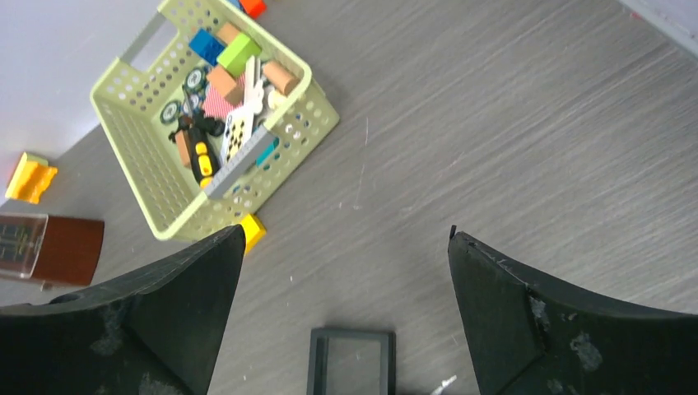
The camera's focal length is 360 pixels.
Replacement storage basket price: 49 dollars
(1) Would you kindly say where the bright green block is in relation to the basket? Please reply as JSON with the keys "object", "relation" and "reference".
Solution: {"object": "bright green block", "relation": "in", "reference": "basket"}
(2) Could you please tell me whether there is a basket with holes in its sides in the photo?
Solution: Yes, there is.
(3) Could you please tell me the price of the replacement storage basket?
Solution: 49 dollars
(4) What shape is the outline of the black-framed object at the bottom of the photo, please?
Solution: Rectangular, roughly square
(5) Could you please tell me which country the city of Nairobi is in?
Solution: Nairobi is in Kenya.
